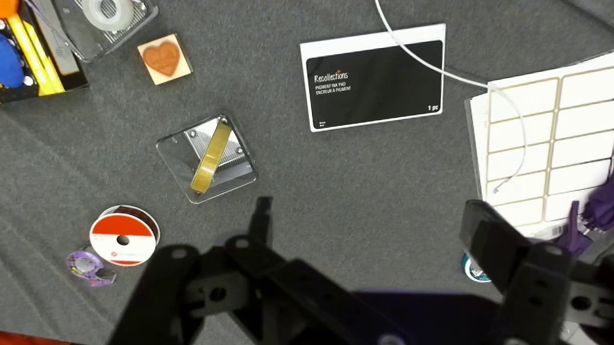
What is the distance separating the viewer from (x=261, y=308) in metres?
0.102

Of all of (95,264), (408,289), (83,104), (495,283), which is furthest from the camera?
(408,289)

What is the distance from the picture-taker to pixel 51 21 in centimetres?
42.4

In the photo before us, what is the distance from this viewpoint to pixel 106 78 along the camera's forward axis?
48.2 centimetres

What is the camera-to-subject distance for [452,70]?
0.501 meters

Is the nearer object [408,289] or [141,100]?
[141,100]

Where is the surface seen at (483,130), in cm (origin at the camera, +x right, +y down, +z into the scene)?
(26.9, -6.8, 53.7)

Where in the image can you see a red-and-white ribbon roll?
(123,239)

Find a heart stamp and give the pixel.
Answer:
(165, 59)

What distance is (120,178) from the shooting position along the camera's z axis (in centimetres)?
54.2

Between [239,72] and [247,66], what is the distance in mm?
13

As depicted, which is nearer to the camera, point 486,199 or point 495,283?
point 495,283

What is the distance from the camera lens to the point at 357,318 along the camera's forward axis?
0.251ft

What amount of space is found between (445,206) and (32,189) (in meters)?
0.657

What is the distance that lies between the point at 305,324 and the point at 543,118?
1.935 ft

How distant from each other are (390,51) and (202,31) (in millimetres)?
250

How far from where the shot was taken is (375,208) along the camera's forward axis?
584mm

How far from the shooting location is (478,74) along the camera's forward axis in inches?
19.87

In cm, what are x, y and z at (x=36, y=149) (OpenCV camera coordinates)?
(-39.6, -3.6, 51.5)
